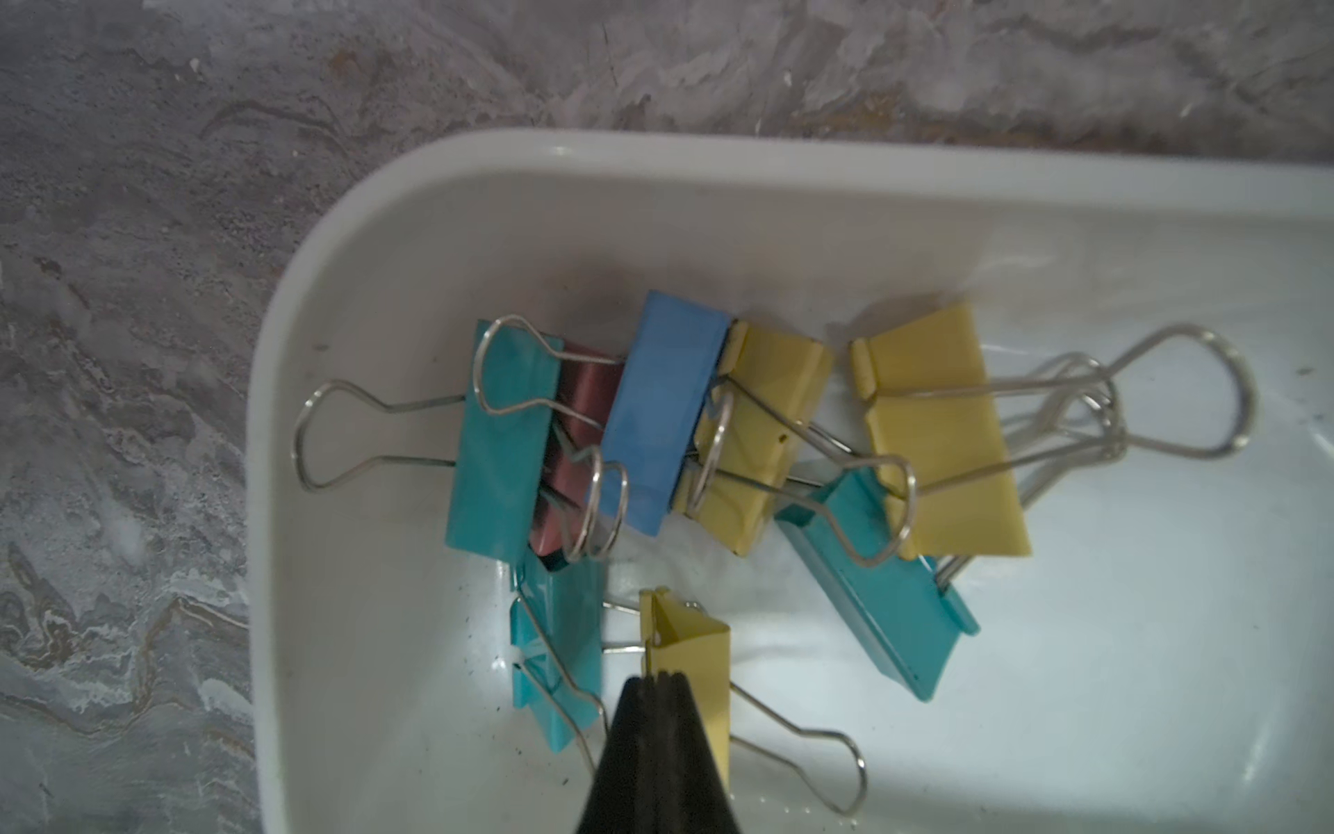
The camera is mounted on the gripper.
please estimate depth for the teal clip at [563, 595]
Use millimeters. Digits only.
122

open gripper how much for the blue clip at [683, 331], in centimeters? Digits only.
1.9

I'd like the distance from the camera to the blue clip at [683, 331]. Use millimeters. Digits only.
105

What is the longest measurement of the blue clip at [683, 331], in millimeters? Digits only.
43

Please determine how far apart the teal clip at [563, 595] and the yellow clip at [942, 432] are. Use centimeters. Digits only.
9.8

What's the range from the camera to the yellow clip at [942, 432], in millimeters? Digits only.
105

